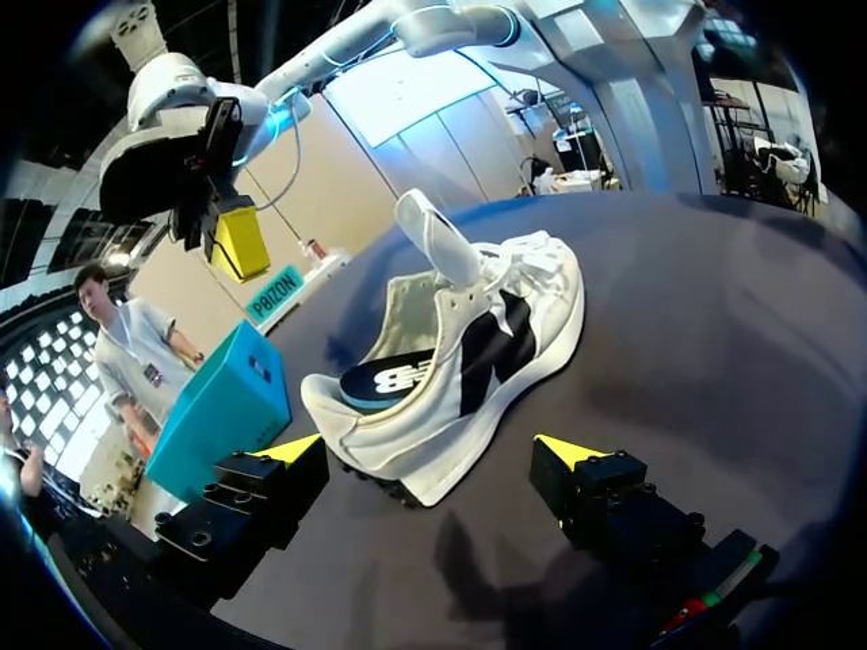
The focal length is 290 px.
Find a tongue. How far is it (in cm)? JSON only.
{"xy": [434, 240], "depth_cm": 16.0}
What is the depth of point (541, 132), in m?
2.265
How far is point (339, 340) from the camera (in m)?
0.519
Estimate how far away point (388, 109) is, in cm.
154.3
